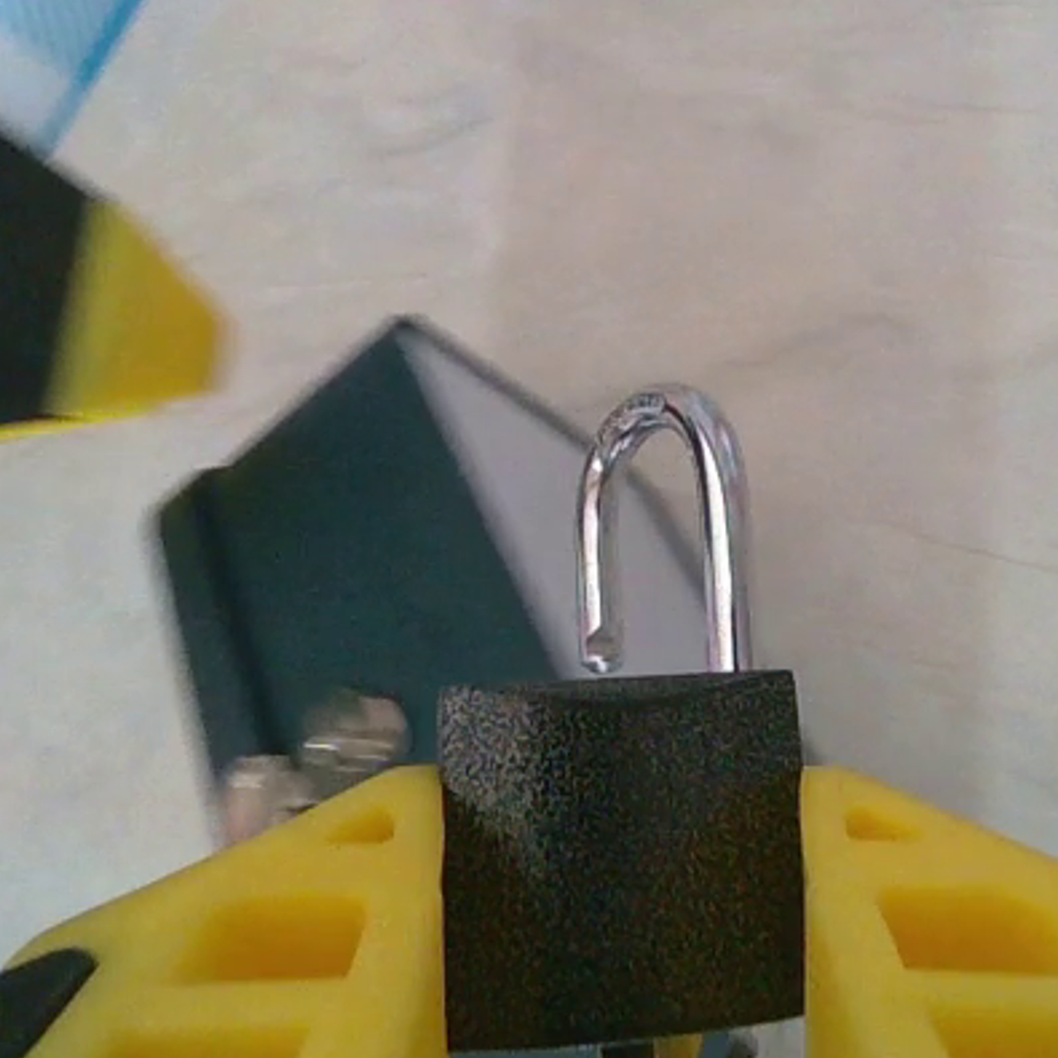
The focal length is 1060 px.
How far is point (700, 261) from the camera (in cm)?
34.3
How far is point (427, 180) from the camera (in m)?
0.43
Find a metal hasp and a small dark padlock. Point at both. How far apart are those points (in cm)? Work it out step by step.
Metal hasp: at (681, 408), depth ~ 12.7 cm
Small dark padlock: at (622, 882), depth ~ 8.3 cm
Difference in the image plane ~ 4.0 cm
Depth difference = 12.7 - 8.3 = 4.4 cm
Distance = sqrt(difference in the image plane**2 + depth difference**2) = sqrt(4.0**2 + 4.4**2) = 5.9 cm
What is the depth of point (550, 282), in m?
0.37
